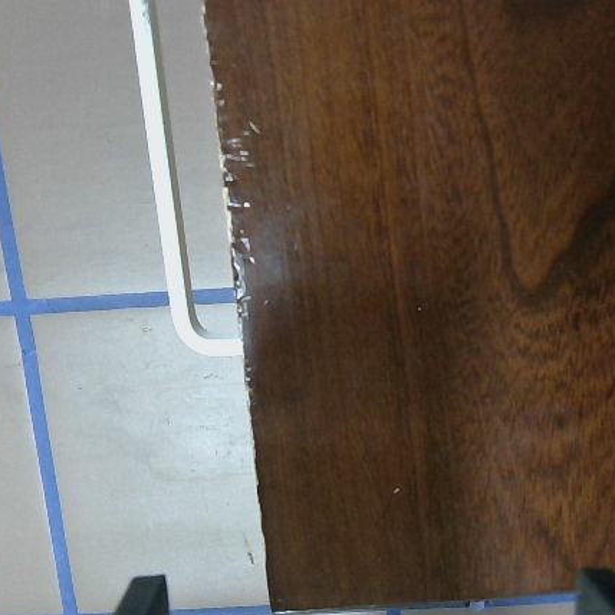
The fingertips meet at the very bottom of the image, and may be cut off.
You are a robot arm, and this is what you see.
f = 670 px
planar end effector move to the slim white handle near [147, 46]: 8.0 centimeters to the left; 16.3 centimeters up
the slim white handle near [147, 46] forward distance from tips along the tool axis: 12.1 centimeters
